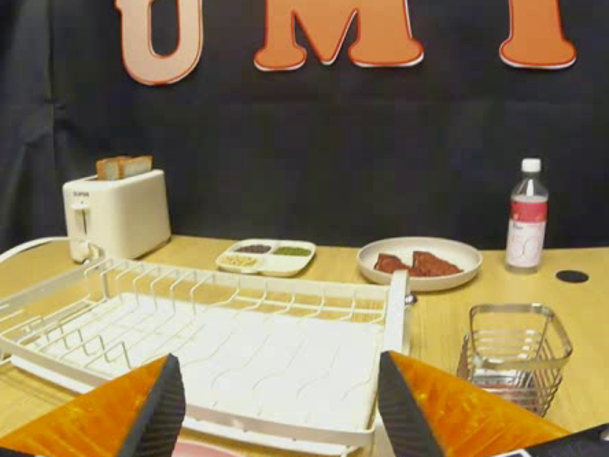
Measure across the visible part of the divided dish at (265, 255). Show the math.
Real size ~ 15.4 cm
Opposite edges: (217, 258), (313, 258)
Size in pixels = 313 - 217 = 96 px
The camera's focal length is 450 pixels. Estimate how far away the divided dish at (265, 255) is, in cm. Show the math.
Depth = focal length * real size / size in pixels = 450 * 15.4 / 96 = 72.2 cm
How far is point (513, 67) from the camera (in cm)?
72.3
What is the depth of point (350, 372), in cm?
37.0
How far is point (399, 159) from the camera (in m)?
0.83
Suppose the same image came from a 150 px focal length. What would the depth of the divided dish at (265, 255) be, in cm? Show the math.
Depth = focal length * real size / size in pixels = 150 * 15.4 / 96 = 24.1 cm
